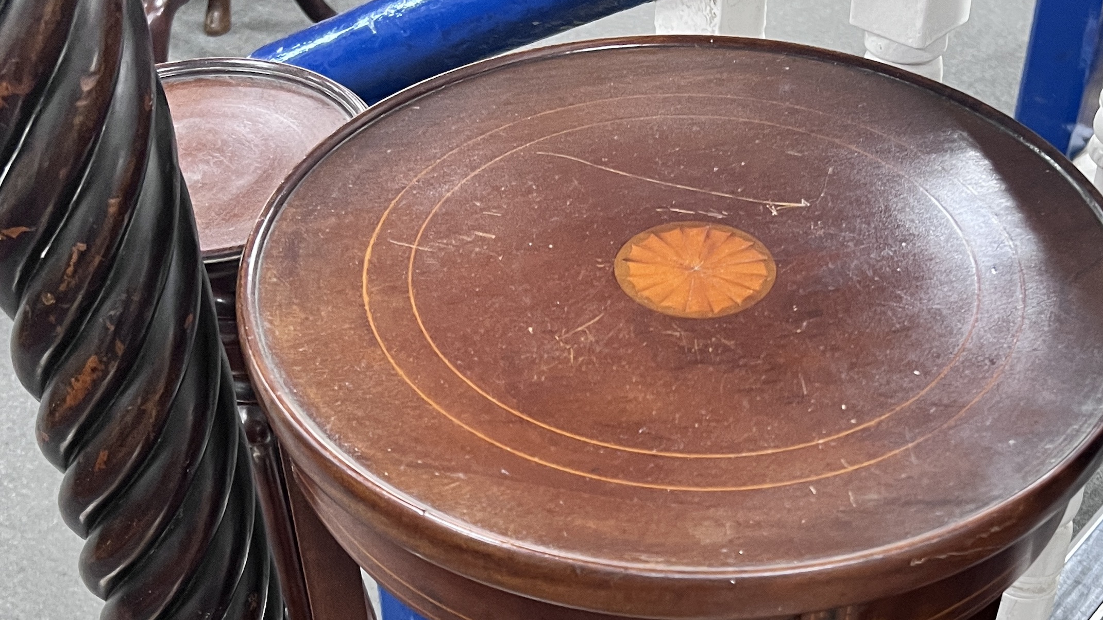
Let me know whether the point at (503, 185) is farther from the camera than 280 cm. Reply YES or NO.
NO
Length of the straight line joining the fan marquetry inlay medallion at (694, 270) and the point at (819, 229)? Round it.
about 7 cm
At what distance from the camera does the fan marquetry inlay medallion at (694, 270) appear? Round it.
about 107 cm
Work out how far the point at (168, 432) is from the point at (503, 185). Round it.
about 19 cm
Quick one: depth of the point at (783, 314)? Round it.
about 106 cm
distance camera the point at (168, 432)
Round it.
about 112 cm
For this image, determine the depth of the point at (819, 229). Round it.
about 110 cm
